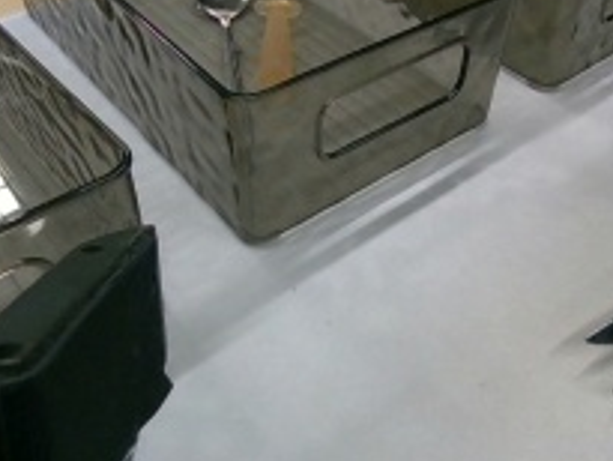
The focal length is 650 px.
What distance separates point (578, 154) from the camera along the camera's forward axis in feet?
1.030

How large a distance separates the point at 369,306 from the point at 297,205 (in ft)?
0.174

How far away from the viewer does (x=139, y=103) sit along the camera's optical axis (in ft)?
1.008

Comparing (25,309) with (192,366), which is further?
(192,366)

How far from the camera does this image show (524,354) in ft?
0.774

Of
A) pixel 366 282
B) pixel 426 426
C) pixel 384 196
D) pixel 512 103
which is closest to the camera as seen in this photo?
pixel 426 426

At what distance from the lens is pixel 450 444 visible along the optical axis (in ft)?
0.699

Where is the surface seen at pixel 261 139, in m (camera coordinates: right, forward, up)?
(-0.016, 0.236, 0.033)

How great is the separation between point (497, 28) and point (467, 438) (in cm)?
17.7

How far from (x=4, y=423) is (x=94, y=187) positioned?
5.25 inches

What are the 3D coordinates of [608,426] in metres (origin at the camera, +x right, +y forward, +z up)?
(0.103, 0.215, -0.067)

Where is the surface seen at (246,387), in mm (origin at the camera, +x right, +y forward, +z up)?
(-20, 230, -55)

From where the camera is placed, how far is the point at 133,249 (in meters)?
0.090

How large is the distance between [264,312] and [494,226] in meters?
0.108

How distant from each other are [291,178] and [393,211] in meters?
0.055

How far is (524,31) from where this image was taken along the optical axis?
1.116ft

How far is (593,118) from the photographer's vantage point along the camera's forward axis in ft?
1.095

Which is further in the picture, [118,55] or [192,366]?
[118,55]

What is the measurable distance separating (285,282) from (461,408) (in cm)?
8.4

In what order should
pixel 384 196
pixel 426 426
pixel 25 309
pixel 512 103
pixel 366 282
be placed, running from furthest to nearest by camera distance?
pixel 512 103, pixel 384 196, pixel 366 282, pixel 426 426, pixel 25 309

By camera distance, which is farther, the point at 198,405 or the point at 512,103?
the point at 512,103

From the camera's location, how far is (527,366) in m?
0.232

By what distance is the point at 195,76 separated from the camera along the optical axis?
235 millimetres
